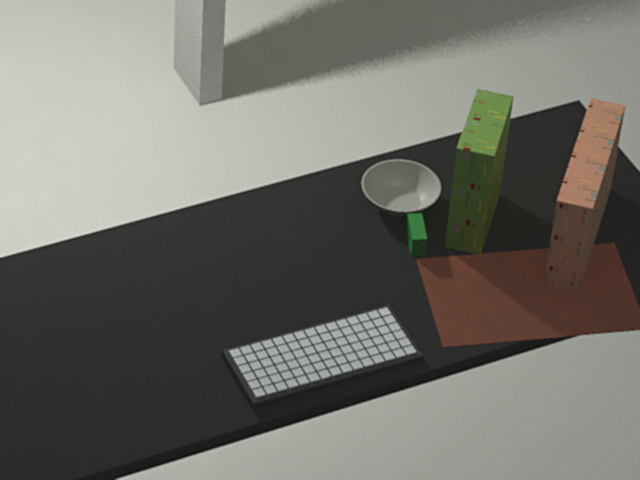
1. what depth is the keyboard located at (321, 356) at
Measure in meters. Leave out the unit.
4.17
2. what depth is the box located at (584, 195) at
Measure in meters. Leave out the unit.
4.24
3. what depth is point (545, 268) at
Measure in meters. Leave out the unit.
4.38
